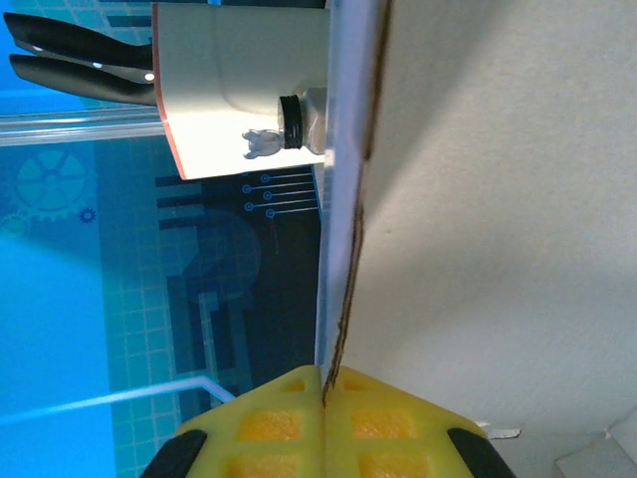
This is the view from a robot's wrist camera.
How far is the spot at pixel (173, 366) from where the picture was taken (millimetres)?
Approx. 682 mm.

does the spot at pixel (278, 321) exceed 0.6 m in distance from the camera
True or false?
True.

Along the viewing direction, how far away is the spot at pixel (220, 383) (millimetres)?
Approx. 689 mm.

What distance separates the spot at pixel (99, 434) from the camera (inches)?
Approx. 25.2 in.

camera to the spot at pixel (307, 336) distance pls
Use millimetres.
Approx. 734 mm.

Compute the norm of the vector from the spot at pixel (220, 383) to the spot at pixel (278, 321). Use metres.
Approx. 0.149 m.

